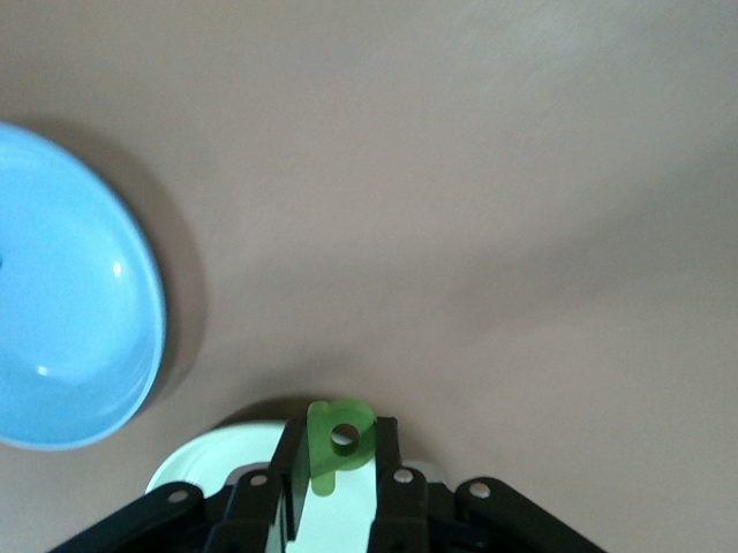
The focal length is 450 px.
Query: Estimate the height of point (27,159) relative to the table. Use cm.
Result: around 2.0 cm
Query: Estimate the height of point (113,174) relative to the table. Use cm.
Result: around 0.0 cm
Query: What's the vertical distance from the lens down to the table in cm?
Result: around 24.1 cm
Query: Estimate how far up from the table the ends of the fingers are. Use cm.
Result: around 10.1 cm
